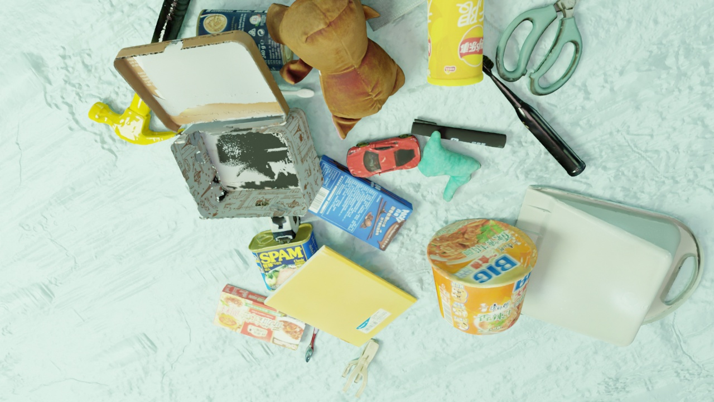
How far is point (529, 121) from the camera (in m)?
0.679
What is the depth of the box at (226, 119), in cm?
66.0
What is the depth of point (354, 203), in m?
0.757
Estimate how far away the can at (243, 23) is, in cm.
66.0
